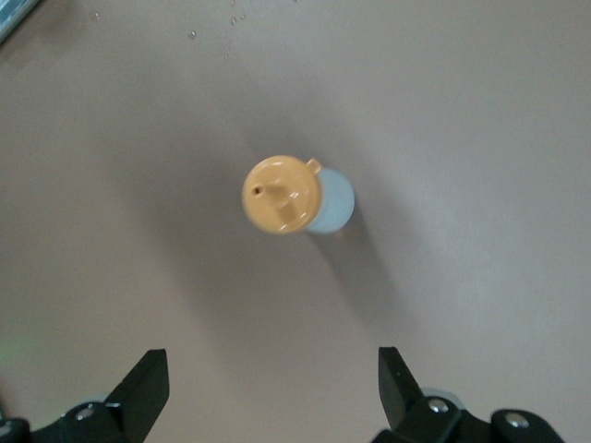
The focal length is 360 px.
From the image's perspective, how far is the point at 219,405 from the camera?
0.434 meters

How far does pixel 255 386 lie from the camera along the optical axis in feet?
1.381

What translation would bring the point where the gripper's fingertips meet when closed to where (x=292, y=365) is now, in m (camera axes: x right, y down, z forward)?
(0.005, 0.104, 0.245)

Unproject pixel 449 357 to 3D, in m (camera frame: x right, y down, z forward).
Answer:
(0.155, 0.138, 0.364)

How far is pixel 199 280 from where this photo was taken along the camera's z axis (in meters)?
0.436

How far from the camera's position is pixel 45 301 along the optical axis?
0.500 m

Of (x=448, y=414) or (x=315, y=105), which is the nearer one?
(x=448, y=414)

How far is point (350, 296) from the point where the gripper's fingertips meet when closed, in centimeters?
23.6

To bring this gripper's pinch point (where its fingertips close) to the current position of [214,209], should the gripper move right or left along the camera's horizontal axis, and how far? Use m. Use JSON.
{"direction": "left", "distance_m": 0.088}

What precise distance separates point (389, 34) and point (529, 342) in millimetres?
341

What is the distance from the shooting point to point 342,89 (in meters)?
0.385

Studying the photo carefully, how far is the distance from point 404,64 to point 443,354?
30.3 cm

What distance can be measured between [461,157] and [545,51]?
0.121 metres

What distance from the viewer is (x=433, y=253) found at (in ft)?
1.198

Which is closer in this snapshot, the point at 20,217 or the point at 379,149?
the point at 379,149

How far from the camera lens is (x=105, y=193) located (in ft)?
1.535

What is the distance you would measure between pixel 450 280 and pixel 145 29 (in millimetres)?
466

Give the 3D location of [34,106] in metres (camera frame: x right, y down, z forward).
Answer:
(-0.367, -0.163, 0.494)

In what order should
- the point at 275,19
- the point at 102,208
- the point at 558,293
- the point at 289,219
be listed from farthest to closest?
the point at 102,208 → the point at 275,19 → the point at 558,293 → the point at 289,219

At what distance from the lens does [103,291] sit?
0.473 meters

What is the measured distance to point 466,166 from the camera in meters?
0.355

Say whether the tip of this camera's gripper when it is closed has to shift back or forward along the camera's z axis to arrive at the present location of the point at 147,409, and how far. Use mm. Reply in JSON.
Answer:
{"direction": "back", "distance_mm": 36}

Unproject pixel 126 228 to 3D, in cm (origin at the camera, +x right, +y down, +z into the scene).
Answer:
(-22.2, 0.7, 46.1)

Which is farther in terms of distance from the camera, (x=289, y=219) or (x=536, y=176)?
(x=536, y=176)

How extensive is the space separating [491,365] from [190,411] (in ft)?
1.158

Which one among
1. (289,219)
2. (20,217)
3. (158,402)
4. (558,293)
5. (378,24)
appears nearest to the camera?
(158,402)

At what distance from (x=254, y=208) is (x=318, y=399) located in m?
0.272
